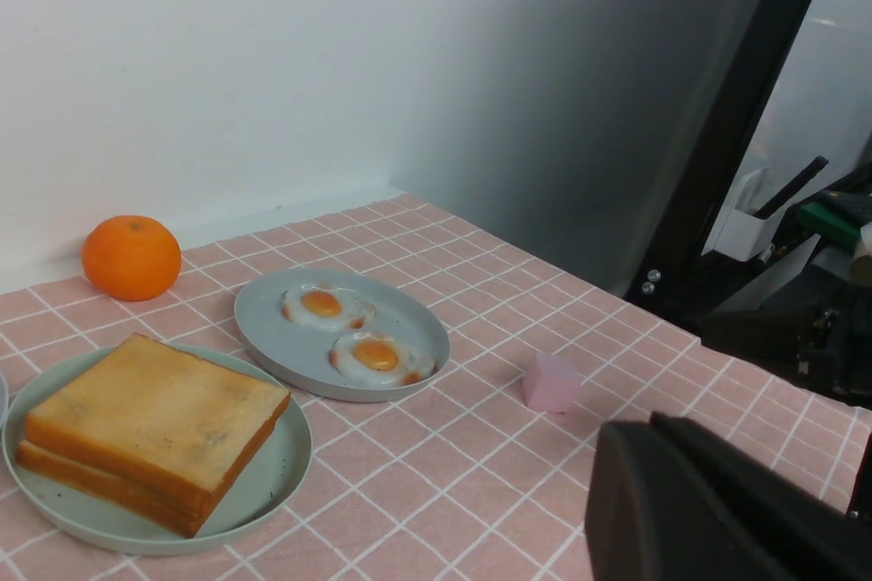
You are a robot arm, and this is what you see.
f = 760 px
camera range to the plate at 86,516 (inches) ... 16.7
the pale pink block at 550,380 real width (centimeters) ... 4.5
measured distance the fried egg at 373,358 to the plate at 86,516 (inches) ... 10.3
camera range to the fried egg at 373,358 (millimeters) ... 616
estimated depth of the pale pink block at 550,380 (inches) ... 24.3
